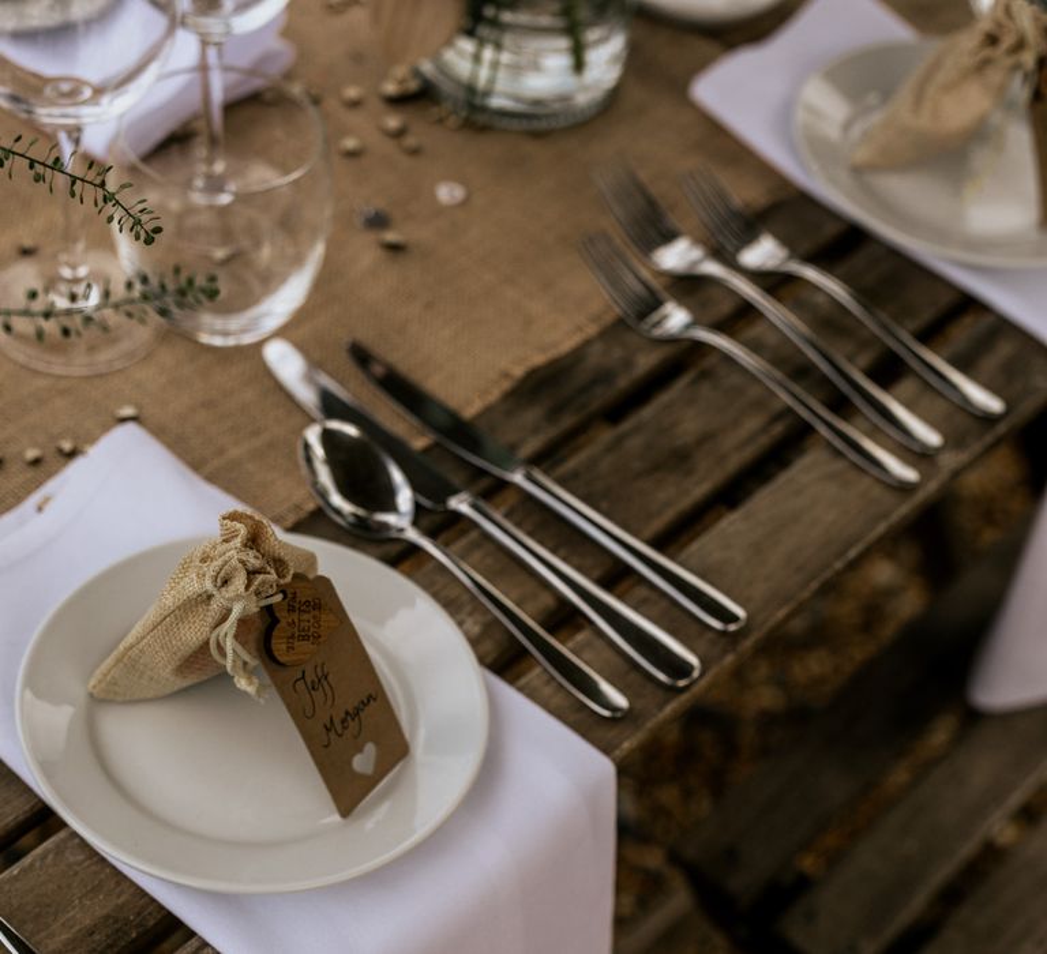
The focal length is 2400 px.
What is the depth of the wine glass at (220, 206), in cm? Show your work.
Opposite edges: (220, 66), (220, 347)
Real span across the line of sight ≈ 11.6 cm
Span in pixels = 347 - 66 = 281 px
Depth = focal length · real span / span in pixels = 2400 · 11.6 / 281 = 99.1 cm
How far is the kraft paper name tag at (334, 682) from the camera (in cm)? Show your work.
Opposite edges: (284, 588), (383, 782)
Real span across the line of sight ≈ 7.2 cm
Span in pixels = √((383 - 284)² + (782 - 588)²) = 218 px
Depth = focal length · real span / span in pixels = 2400 · 7.2 / 218 = 79.3 cm
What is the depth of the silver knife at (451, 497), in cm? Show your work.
Opposite edges: (261, 348), (694, 682)
Real span across the line of sight ≈ 21.1 cm
Span in pixels = √((694 - 261)² + (682 - 348)²) = 547 px
Depth = focal length · real span / span in pixels = 2400 · 21.1 / 547 = 92.6 cm
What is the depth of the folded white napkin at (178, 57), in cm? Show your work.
Opposite edges: (81, 139), (288, 42)
Real span across the line of sight ≈ 9.8 cm
Span in pixels = √((288 - 81)² + (139 - 42)²) = 229 px
Depth = focal length · real span / span in pixels = 2400 · 9.8 / 229 = 102.7 cm
